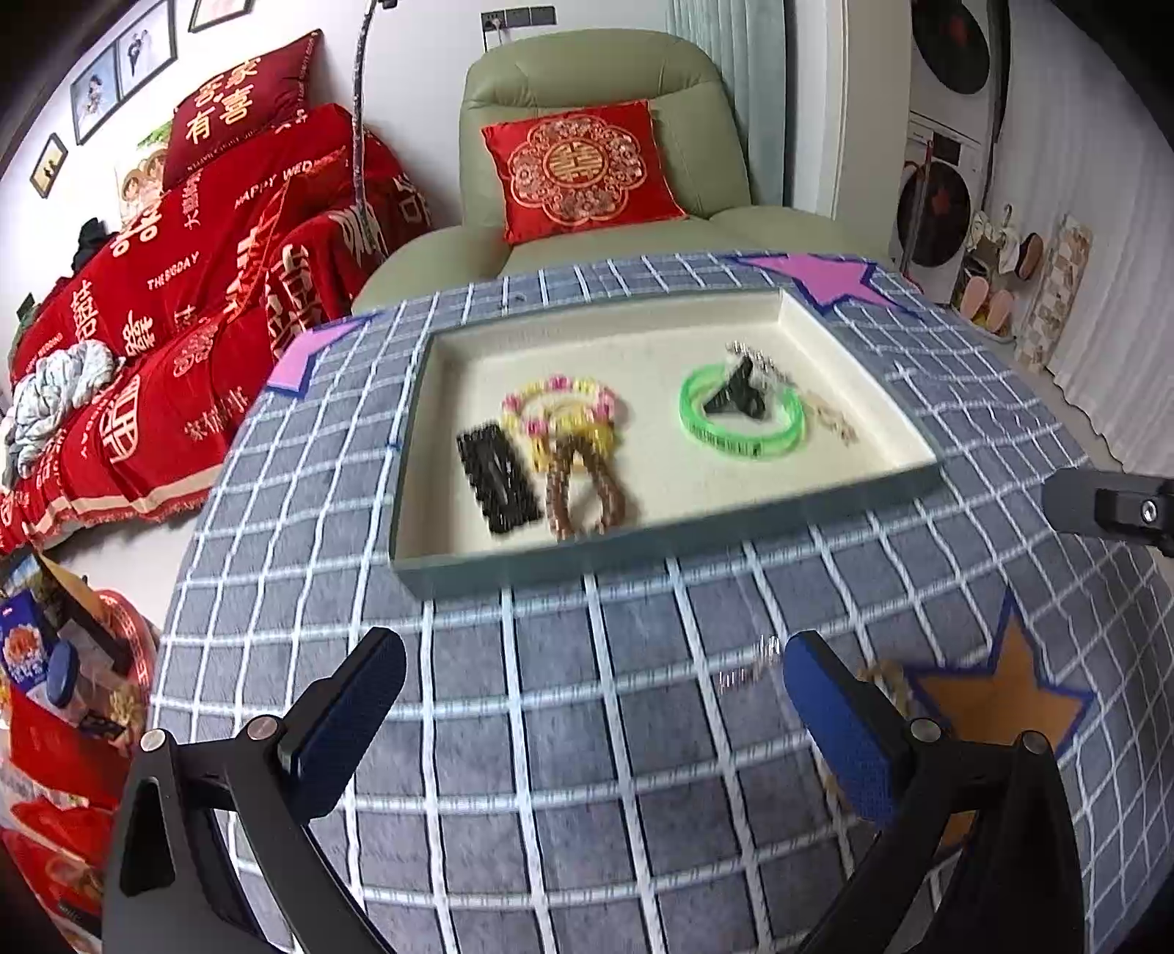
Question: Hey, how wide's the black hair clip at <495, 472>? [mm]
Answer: 30 mm

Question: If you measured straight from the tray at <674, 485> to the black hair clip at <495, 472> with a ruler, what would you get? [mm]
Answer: 97 mm

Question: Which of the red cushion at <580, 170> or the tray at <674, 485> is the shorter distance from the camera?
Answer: the tray

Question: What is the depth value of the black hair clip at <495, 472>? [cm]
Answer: 24.3 cm

